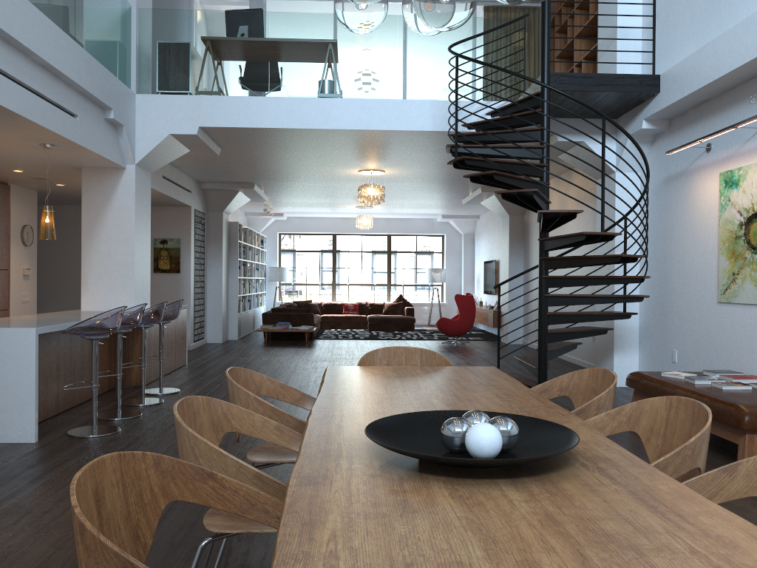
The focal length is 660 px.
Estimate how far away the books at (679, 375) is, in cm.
551.0
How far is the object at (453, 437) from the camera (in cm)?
183.7
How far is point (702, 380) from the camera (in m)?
5.17
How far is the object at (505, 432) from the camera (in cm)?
183.2
